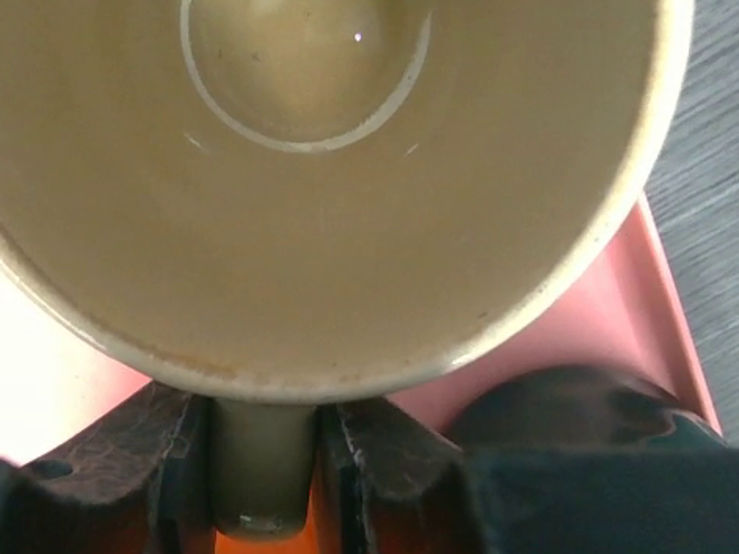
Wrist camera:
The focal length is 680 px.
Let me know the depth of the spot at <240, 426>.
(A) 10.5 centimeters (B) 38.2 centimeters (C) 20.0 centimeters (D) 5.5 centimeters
(A)
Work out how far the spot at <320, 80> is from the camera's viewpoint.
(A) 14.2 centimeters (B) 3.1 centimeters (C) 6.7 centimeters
(A)
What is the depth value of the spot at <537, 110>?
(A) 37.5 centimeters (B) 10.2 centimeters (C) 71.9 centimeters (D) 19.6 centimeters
(B)
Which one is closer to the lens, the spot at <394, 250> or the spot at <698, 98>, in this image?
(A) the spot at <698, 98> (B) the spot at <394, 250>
(B)
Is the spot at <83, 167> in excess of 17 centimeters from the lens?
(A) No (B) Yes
(A)
